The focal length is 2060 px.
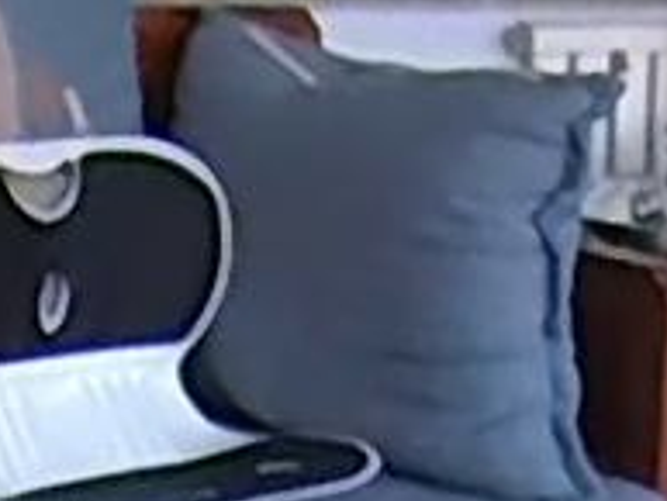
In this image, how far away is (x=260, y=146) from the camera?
1957mm

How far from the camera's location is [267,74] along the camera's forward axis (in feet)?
6.650

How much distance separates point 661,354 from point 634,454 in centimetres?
9.4

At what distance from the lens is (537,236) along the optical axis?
1.777m

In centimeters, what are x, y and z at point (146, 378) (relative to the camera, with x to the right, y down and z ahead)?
(-17.8, 12.3, 199.7)

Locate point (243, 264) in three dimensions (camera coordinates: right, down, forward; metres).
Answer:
(-0.086, 0.013, 2.001)

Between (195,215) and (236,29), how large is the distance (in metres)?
0.192

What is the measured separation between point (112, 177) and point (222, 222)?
0.119 metres

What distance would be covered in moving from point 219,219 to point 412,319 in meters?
0.235

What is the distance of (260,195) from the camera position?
197.4 cm

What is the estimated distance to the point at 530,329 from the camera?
70.91 inches

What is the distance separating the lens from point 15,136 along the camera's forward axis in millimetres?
1922

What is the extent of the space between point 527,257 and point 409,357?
17.3 centimetres

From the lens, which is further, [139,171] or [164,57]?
[164,57]

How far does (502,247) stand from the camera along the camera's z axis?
5.878 feet

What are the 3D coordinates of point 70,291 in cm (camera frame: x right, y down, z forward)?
(-24.1, 3.9, 192.6)

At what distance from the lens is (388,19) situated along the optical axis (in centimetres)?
234.6

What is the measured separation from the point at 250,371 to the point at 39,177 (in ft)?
0.942

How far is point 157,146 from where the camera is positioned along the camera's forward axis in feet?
6.479

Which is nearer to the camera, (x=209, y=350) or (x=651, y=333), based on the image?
(x=651, y=333)
